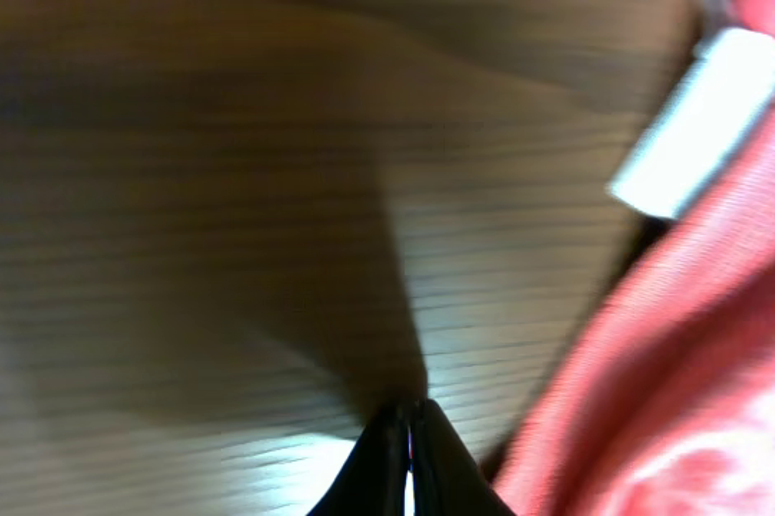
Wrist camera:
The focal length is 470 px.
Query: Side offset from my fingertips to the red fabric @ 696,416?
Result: right by 6.2 cm
